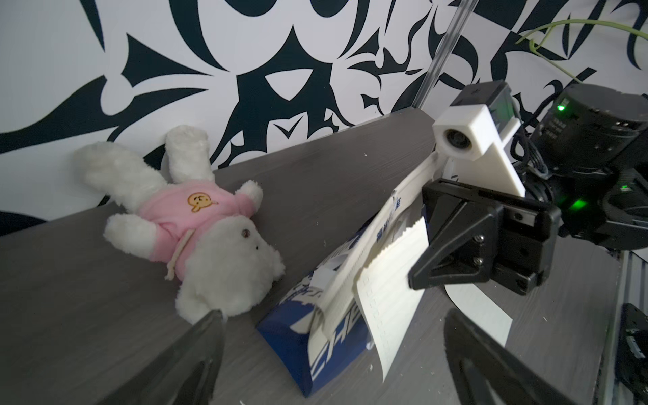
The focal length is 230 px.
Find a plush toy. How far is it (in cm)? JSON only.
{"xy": [185, 225], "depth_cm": 29.7}
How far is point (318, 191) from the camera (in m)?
0.518
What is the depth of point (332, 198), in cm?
51.2
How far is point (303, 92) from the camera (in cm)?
52.5
